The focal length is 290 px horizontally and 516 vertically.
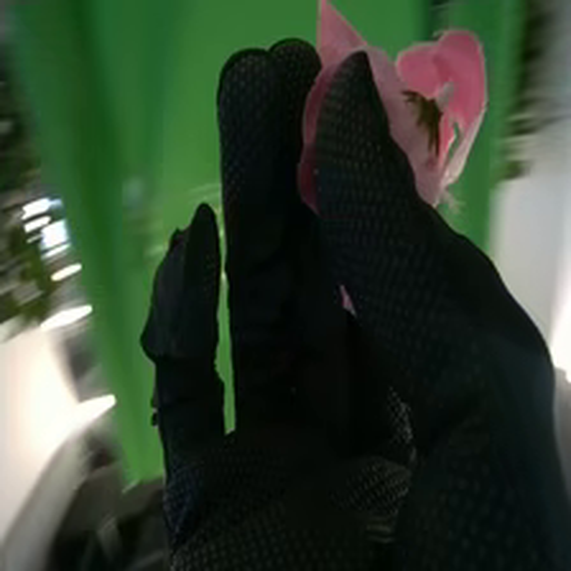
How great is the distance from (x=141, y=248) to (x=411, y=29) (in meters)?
1.214

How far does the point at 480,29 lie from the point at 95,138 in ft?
5.038

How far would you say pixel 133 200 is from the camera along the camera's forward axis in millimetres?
1138

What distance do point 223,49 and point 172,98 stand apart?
224 millimetres

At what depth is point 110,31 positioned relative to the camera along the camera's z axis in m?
1.048

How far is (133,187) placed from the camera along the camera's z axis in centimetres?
113.2

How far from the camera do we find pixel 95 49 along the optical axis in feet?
3.416

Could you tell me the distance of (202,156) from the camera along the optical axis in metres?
1.158

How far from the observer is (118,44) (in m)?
1.057

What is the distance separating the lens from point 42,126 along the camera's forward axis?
0.996 m

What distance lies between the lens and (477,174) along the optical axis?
47.46 inches

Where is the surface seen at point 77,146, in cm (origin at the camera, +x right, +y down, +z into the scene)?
(-77.8, -28.5, 105.5)

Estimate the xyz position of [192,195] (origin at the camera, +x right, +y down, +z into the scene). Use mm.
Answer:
(-392, -204, 1177)

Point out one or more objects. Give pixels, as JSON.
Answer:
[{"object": "pink flower", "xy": [439, 108]}]

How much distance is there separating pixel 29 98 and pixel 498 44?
1.755m
